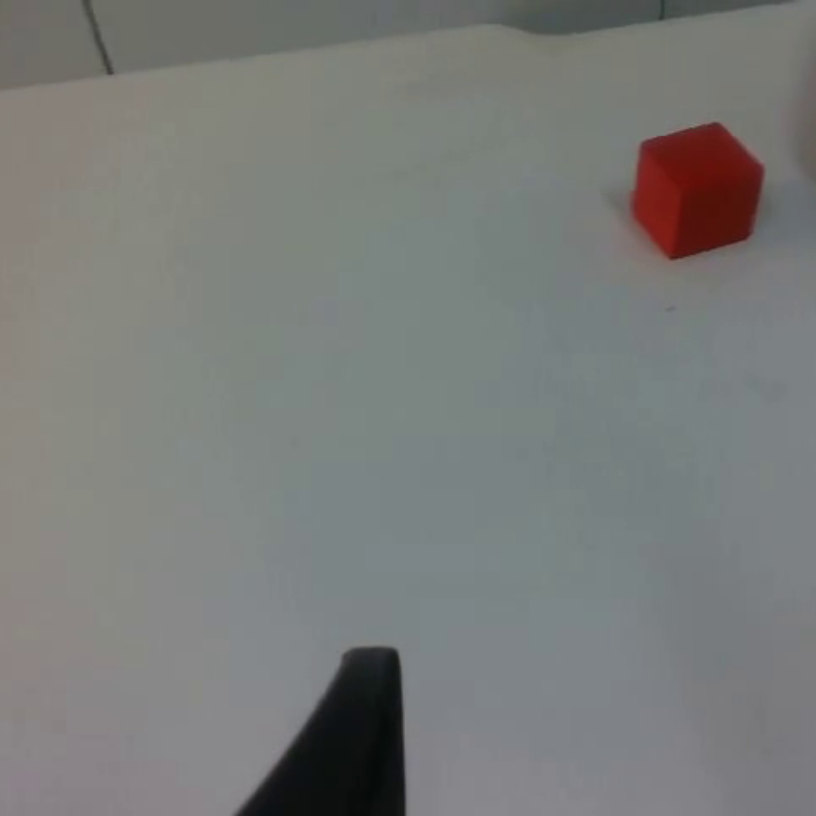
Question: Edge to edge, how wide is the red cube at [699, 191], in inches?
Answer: about 2.9 inches

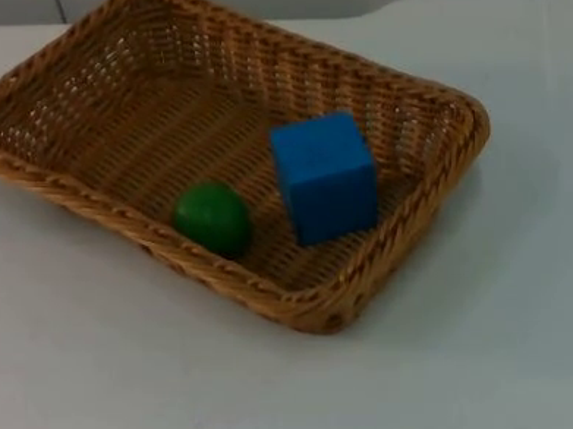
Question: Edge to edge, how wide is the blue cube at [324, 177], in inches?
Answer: about 2.2 inches

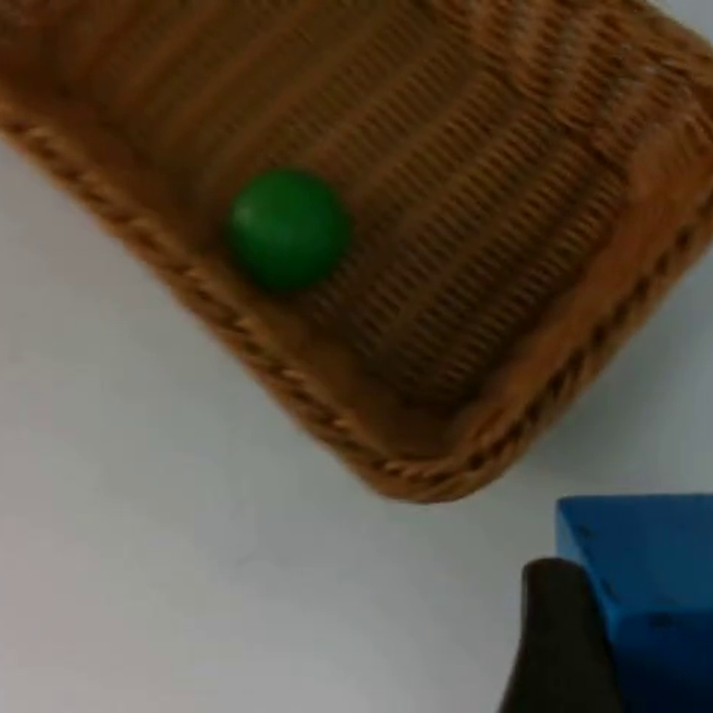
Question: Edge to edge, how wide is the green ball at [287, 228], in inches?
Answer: about 1.7 inches

